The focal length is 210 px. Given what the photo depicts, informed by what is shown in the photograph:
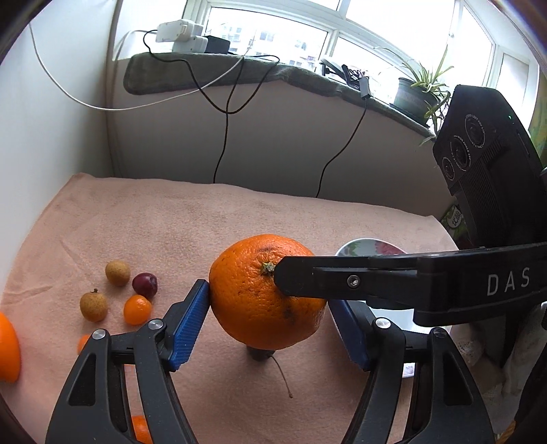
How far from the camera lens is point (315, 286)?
3.24 inches

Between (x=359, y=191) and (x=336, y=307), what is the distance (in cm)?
48.6

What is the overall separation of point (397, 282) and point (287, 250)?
0.067 m

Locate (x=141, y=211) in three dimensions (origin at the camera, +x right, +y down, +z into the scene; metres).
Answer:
(-0.162, -0.020, 0.231)

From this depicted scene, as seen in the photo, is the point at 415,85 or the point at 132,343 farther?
the point at 415,85

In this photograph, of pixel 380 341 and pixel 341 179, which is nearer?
pixel 380 341

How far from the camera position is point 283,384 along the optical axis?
0.137 metres

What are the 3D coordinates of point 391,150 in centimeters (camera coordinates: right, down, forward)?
(31.0, -19.5, 44.2)

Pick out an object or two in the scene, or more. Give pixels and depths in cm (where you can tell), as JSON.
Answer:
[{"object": "dark cherry", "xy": [261, 354], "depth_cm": 14.6}, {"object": "half-cropped orange fruit", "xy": [8, 348]}, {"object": "dark red plum", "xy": [144, 284], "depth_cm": 15.8}, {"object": "pink cloth", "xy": [239, 222], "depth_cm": 26.1}, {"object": "potted plant", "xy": [421, 89]}, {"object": "small kumquat", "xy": [137, 309], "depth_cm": 14.0}]

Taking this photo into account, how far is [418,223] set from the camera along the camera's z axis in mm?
388

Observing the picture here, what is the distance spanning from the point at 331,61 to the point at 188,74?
0.531 meters

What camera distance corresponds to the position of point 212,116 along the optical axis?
0.344m

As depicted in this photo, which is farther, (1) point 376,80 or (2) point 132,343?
(1) point 376,80

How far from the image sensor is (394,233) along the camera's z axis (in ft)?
1.088

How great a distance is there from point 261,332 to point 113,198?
0.888ft

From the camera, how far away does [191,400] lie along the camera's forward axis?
0.111m

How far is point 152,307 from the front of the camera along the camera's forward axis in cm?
16.0

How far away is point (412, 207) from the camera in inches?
24.18
